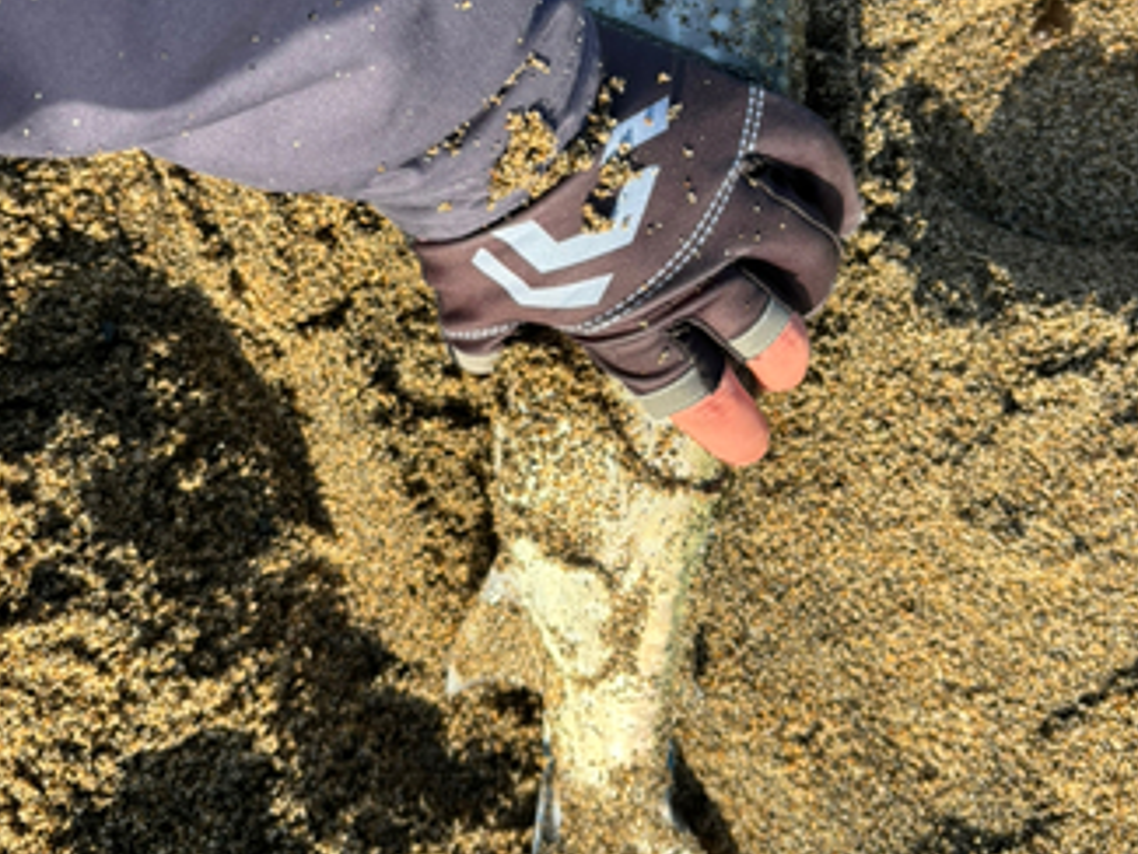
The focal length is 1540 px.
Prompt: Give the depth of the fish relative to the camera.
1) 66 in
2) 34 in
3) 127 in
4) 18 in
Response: 4

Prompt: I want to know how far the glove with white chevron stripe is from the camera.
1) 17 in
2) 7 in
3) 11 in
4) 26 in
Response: 1

